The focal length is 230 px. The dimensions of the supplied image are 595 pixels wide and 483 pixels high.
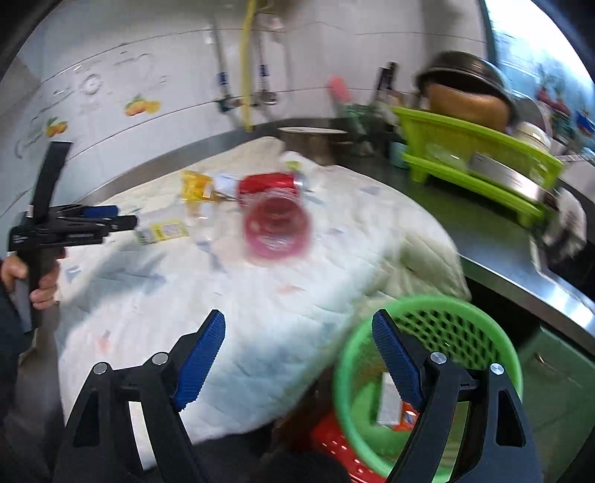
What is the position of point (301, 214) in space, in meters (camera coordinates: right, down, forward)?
(0.005, -0.046, 0.270)

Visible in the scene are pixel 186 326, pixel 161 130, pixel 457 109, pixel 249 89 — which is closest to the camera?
pixel 186 326

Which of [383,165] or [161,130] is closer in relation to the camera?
[161,130]

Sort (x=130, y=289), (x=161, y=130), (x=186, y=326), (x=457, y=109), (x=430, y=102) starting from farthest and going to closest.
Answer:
1. (x=161, y=130)
2. (x=430, y=102)
3. (x=457, y=109)
4. (x=130, y=289)
5. (x=186, y=326)

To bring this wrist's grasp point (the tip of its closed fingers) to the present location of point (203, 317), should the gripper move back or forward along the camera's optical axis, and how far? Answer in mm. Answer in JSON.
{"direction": "forward", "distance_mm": 95}

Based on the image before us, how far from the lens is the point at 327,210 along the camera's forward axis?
1.232 feet

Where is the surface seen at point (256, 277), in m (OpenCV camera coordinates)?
(-0.048, 0.028, 0.266)

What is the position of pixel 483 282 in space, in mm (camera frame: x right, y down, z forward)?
(283, 45, 259)

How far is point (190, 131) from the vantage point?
51.8cm

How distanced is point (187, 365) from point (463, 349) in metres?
0.400

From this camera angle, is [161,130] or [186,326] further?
[161,130]

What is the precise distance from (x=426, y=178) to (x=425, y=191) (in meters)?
0.068

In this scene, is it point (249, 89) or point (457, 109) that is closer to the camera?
point (457, 109)

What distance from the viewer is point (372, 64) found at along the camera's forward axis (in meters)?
0.586

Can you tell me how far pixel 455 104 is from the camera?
301 millimetres

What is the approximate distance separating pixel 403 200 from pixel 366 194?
71 mm

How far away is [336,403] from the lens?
0.205m

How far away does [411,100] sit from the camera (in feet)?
1.916

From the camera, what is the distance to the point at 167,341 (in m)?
0.200

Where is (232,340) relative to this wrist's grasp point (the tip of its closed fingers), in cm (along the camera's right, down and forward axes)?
(-6.3, 4.7, 7.3)

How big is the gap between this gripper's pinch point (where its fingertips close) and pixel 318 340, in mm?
151

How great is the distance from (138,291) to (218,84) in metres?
0.588

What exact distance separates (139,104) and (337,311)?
63.5 centimetres

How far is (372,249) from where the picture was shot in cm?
29.6

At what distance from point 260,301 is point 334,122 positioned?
63.0cm

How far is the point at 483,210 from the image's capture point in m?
0.364

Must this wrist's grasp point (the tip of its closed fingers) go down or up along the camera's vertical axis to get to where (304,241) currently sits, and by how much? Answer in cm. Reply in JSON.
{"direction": "up", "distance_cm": 5.1}
